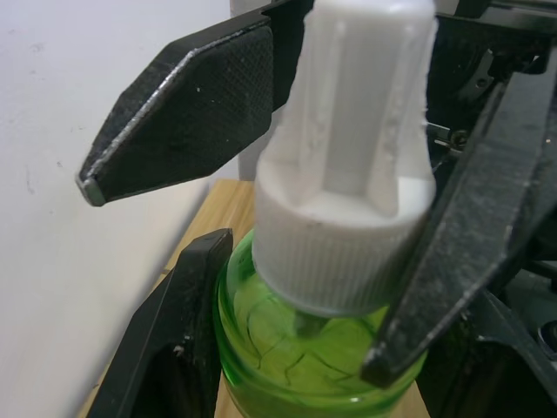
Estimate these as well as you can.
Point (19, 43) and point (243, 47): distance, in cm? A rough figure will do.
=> 22 centimeters
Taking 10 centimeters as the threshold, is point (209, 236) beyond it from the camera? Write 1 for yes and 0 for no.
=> 0
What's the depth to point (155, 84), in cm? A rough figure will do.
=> 6 centimeters
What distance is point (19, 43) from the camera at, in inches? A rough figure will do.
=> 8 inches
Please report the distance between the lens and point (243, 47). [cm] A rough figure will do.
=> 7 centimeters
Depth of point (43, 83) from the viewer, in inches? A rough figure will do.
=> 9 inches
